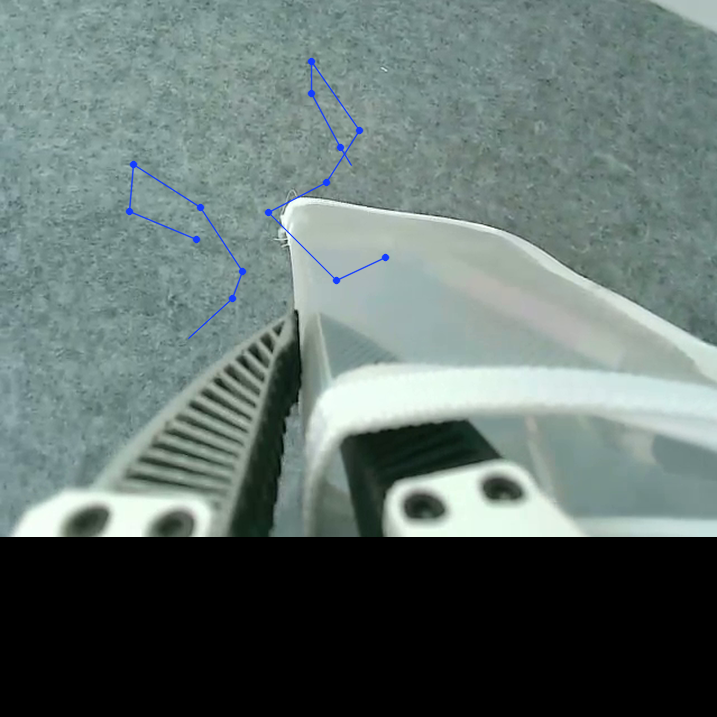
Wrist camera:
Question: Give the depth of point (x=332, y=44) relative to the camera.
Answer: 29.3 cm, roughly.

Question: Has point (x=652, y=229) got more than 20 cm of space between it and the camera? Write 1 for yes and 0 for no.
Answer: 1

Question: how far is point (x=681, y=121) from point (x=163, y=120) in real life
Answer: Roughly 31.2 cm in a straight line.

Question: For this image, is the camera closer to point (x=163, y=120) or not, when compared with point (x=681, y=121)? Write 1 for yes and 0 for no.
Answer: 1

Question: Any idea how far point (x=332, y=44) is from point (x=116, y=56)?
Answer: 11.8 cm

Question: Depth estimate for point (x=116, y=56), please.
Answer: Roughly 27.6 cm.

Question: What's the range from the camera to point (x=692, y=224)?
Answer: 30.8 cm, roughly.

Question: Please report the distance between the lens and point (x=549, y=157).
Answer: 30.7 cm or so.

